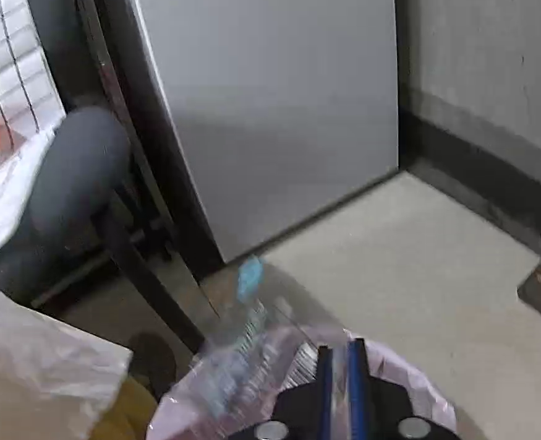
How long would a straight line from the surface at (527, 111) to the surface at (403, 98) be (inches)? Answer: It comes to 13.9 inches.
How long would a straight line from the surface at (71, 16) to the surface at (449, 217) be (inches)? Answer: It comes to 33.0 inches.
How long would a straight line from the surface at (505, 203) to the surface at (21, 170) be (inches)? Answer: It comes to 35.6 inches.
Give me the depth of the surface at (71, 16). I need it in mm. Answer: It's about 450 millimeters away.
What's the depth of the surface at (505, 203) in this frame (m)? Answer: The camera is 0.765 meters from the surface at (505, 203).
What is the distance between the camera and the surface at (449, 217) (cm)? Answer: It's about 79.5 centimeters away.
